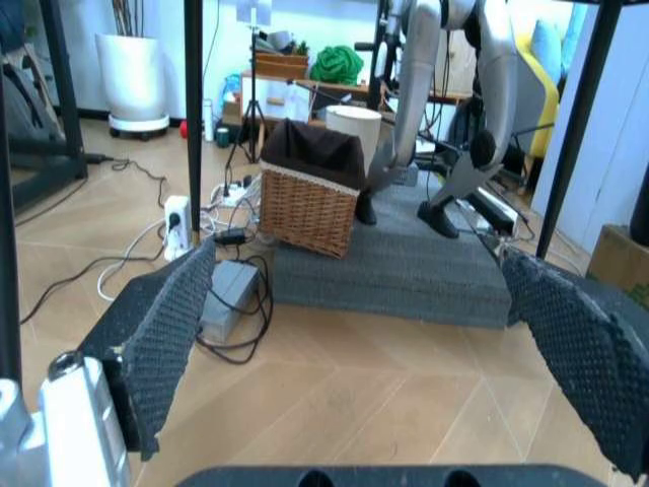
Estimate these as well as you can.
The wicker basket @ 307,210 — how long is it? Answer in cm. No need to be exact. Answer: 28 cm.
